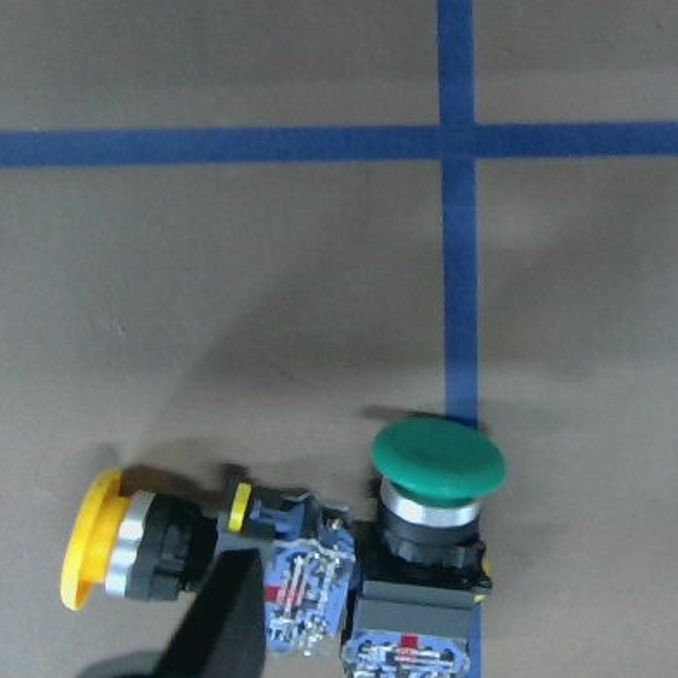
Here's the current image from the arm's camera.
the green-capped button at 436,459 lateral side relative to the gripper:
left
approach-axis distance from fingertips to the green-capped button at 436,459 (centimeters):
6
